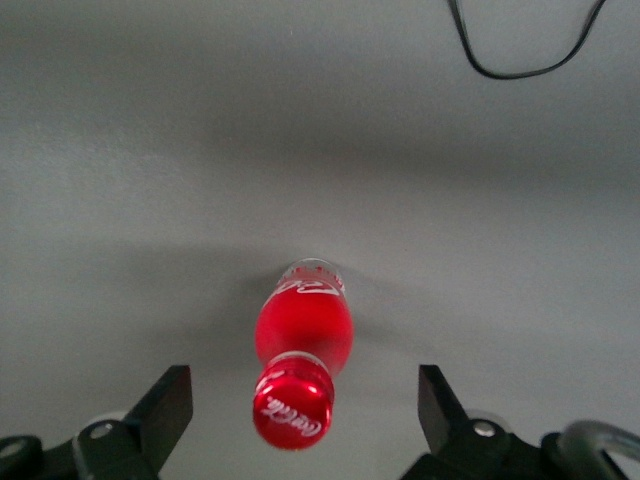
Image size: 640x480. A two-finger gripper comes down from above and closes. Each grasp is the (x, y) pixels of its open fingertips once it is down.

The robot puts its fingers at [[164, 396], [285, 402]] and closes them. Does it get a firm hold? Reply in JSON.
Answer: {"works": false, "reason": "finger_hits_object"}

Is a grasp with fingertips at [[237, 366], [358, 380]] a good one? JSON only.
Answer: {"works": true}

